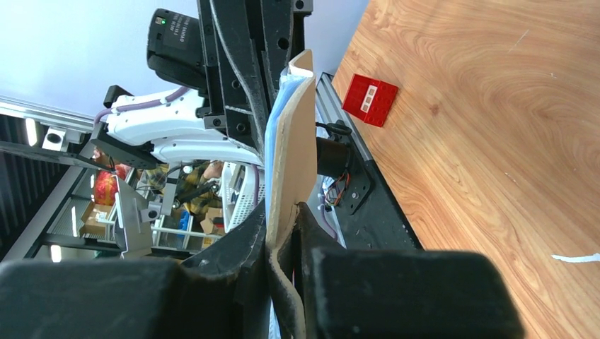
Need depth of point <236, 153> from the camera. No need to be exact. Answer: 0.48 meters
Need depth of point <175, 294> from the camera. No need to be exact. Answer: 0.04 meters
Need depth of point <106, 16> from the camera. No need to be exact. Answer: 0.61 meters
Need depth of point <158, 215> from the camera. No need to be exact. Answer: 0.89 meters
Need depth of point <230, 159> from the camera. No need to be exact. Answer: 0.49 meters
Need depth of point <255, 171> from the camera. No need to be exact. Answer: 0.87 meters
